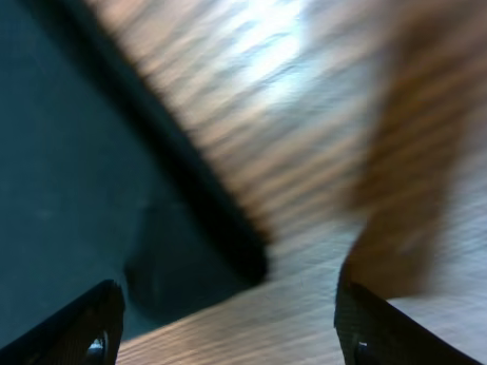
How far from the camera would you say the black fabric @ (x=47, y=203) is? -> Close to 12.5 centimetres.
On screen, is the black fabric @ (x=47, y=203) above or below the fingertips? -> In the image, the black fabric @ (x=47, y=203) is above the fingertips.
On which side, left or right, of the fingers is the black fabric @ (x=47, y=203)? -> Confirmed: left.
